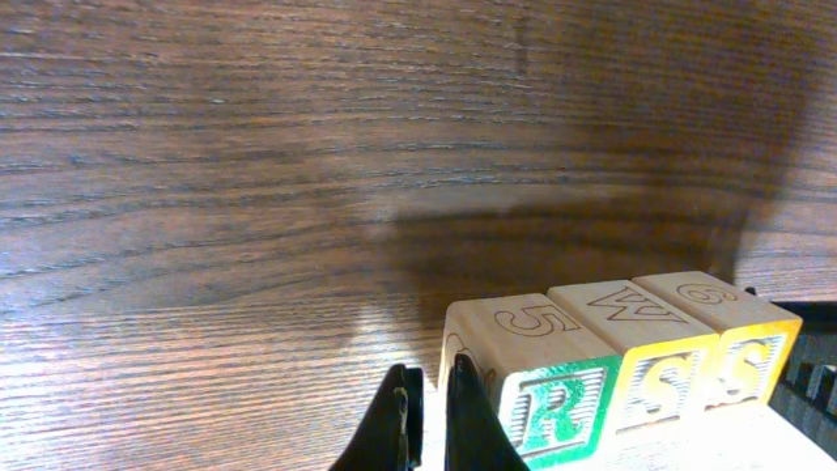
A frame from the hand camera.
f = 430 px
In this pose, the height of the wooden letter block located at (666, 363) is 3.2 cm.
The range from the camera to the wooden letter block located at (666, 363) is 9.9 cm.
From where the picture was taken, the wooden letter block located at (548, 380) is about 8.8 cm away.
